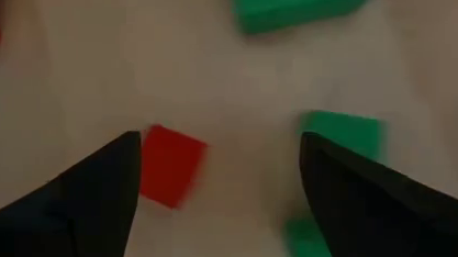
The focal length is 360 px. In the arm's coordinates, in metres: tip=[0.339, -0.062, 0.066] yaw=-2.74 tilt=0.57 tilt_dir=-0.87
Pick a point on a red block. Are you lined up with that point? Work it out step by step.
Red block: at (169, 166)
Going straight down, the gripper lands at: (238, 149)
Error right in the image ≈ -0.028 m
Error up in the image ≈ -0.008 m
Image right, in the arm's axes = (cos(yaw), sin(yaw)) = (cos(-2.74), sin(-2.74)) = (-0.920, -0.391)
Image up, in the arm's axes = (-sin(yaw), cos(yaw)) = (0.391, -0.920)
Move = error right × image right + error up × image up = -0.028 × (-0.920, -0.391) + (-0.008) × (0.391, -0.920) = (0.023, 0.018) m
Goal = tip + move = (0.339, -0.062) + (0.023, 0.018) = (0.362, -0.044) m
Distance to move = √(0.023² + 0.018²) = 0.029 m
Lined up (within 0.02 m)? 0.029 ≥ 0.02, so no
